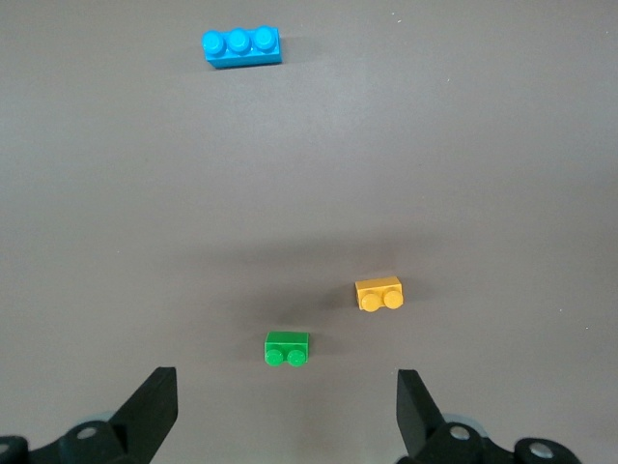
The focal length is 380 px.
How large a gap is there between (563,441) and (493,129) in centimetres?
52.1

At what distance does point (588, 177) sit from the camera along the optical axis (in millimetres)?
526

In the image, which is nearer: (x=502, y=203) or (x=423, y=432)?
(x=423, y=432)

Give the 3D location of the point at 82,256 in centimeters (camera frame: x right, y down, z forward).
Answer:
(-34.4, 3.1, 55.7)

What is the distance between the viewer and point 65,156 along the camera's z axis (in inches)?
20.75

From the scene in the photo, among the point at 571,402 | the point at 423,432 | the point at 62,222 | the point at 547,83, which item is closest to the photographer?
the point at 423,432

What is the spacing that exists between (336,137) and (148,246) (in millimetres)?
317

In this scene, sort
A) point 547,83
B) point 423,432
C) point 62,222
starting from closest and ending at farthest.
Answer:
point 423,432, point 547,83, point 62,222

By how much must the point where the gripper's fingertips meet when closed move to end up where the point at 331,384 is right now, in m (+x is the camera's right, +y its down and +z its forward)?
(0.042, 0.174, 0.431)

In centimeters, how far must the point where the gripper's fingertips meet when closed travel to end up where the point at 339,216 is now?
39.1

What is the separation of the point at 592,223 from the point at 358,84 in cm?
39.3

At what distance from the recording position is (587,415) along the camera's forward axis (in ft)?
1.97

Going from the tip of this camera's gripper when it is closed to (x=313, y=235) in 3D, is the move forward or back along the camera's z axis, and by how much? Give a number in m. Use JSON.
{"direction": "forward", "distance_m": 0.383}

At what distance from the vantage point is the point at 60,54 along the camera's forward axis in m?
0.50

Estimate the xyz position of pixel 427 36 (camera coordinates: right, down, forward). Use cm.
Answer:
(15.2, -26.4, 49.1)

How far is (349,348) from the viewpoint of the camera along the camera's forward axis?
58.3cm

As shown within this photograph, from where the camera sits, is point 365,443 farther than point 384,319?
Yes

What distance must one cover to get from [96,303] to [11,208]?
0.18 metres

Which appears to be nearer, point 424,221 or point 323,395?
point 424,221

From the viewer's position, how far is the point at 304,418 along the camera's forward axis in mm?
609

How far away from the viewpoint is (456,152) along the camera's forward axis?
20.50 inches

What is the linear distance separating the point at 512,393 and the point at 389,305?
10.94 inches

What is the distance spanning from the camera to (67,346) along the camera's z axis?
587mm

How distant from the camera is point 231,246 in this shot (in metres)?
0.55

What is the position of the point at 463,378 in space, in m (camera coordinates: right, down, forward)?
(0.241, 0.226, 0.591)

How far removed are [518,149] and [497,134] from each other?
0.04 metres

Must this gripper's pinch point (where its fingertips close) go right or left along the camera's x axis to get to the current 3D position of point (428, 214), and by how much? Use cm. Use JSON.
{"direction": "right", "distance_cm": 17.8}
